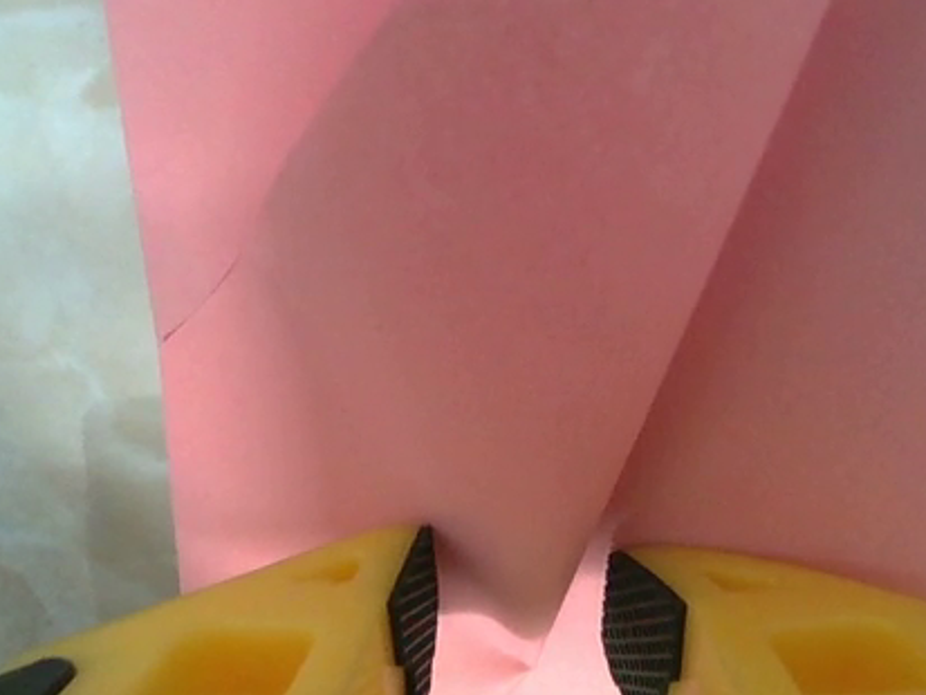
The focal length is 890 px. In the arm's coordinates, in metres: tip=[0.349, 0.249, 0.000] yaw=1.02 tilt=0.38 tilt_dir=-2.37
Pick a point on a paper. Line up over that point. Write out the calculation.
Paper: at (456, 99)
Where the gripper would land: (544, 567)
Offset right in the picture ~ -0.007 m
Offset up in the picture ~ 0.050 m
Picture right, in the arm's axes = (cos(yaw), sin(yaw)) = (cos(1.02), sin(1.02)) = (0.523, 0.852)
Picture up, in the arm's axes = (-sin(yaw), cos(yaw)) = (-0.852, 0.523)
Move = offset right * picture right + offset up * picture up = -0.007 * (0.523, 0.852) + 0.050 * (-0.852, 0.523) = (-0.046, 0.020) m
Target = tip + move = (0.349, 0.249) + (-0.046, 0.020) = (0.303, 0.269) m
Distance to move = sqrt((-0.046)**2 + 0.020**2) = 0.050 m
Lined up already (within 0.02 m)? 0.050 >= 0.02, so no
